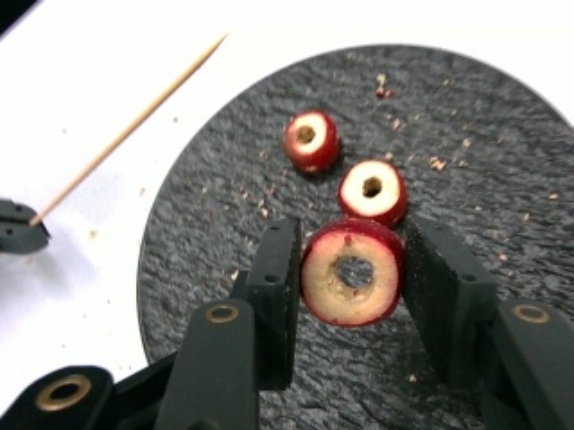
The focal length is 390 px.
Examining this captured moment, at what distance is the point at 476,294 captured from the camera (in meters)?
0.068

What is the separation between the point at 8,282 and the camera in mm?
268

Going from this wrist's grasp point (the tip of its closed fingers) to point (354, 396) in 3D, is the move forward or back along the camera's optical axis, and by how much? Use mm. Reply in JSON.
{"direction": "forward", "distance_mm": 41}

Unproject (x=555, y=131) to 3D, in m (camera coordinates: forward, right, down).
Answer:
(0.153, 0.112, -0.035)

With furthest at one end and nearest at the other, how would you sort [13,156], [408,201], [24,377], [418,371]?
1. [13,156]
2. [24,377]
3. [408,201]
4. [418,371]

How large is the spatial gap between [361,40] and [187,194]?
0.461ft

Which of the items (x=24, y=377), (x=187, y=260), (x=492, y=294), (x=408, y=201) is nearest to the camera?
(x=492, y=294)

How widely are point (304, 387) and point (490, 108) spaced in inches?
5.85

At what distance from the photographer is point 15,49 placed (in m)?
0.389

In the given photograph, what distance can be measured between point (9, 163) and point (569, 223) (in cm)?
37.1

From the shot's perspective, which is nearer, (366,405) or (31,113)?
(366,405)

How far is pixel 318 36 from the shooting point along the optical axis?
9.90 inches

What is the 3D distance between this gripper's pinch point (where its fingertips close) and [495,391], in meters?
0.056

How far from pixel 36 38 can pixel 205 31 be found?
195 mm

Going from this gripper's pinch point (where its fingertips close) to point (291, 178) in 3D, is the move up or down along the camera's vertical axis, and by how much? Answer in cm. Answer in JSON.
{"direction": "up", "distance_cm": 2.6}

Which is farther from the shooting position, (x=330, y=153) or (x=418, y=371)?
(x=330, y=153)

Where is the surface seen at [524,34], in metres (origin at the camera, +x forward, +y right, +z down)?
(0.197, 0.127, -0.097)

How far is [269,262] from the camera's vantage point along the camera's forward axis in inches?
3.15

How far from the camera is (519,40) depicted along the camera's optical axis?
19.7 cm

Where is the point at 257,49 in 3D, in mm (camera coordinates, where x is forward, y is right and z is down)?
(268, -20, -113)

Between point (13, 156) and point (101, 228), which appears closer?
point (101, 228)

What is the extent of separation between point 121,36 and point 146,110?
0.097m

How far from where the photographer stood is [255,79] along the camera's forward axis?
0.257 m

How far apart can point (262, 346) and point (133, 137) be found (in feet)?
0.793

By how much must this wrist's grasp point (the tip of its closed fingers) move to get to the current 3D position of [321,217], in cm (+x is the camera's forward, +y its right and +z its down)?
(8.1, -0.1, -0.5)

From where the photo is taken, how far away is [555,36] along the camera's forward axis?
190mm

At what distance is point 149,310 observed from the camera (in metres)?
0.192
